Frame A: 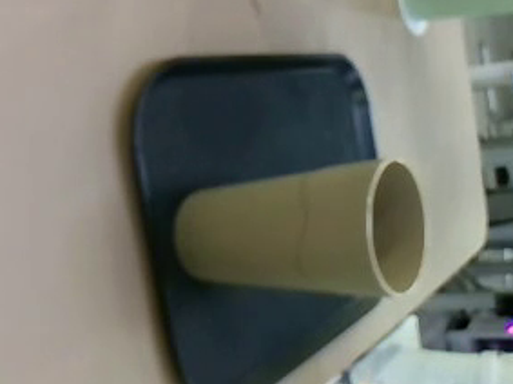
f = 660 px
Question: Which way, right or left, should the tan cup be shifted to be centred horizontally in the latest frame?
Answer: Left

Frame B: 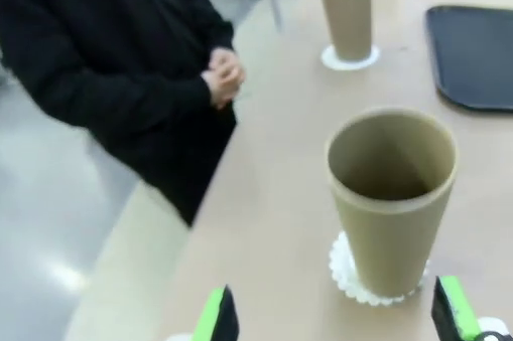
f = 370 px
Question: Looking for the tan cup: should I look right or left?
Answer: Right

